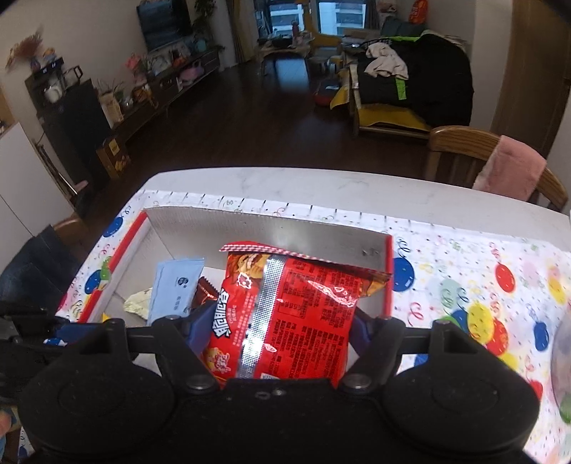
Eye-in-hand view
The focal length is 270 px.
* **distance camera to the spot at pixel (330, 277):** 12.5 cm
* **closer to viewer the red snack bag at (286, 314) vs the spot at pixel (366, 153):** The red snack bag at (286, 314)
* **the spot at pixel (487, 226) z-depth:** 33.9 cm
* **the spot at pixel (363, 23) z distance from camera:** 307.4 cm
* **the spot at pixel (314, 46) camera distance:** 329.4 cm
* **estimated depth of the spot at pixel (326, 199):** 41.4 cm
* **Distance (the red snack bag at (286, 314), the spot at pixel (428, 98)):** 177.1 cm
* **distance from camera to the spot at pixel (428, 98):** 130.1 cm
